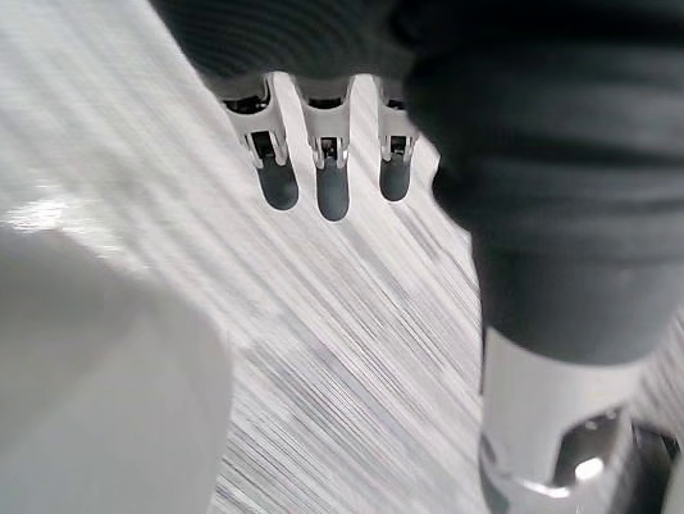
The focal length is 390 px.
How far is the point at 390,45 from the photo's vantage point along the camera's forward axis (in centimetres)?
6.7

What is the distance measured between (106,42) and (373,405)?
2.234 ft

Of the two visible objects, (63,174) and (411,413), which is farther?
(411,413)

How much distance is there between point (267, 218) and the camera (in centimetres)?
61.7

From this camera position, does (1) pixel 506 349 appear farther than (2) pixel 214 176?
No

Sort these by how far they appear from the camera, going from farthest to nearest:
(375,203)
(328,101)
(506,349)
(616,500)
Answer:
(616,500)
(375,203)
(328,101)
(506,349)

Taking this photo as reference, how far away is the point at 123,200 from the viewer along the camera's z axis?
0.52 meters

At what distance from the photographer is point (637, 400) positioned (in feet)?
3.43

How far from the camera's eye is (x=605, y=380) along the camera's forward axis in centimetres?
6.3

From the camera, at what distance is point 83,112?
20.17 inches

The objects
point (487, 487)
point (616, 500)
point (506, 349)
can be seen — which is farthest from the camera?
point (616, 500)

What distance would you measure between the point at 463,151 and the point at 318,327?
60.3 centimetres

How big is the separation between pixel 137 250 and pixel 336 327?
32.2 cm

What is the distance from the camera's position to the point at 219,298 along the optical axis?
573mm

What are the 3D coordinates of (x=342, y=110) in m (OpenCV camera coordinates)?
(0.001, -0.057, 0.151)

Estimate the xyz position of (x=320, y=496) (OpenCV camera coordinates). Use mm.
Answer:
(-33, 389, 628)

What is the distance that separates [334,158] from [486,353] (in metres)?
0.10

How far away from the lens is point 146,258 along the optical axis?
53.0 cm

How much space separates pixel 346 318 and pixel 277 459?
0.24 meters

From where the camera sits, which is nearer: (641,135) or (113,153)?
(641,135)

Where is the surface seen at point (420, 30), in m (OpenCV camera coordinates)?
(0.012, -0.035, 0.060)

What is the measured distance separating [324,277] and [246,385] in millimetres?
208

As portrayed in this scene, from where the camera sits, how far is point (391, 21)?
62 mm
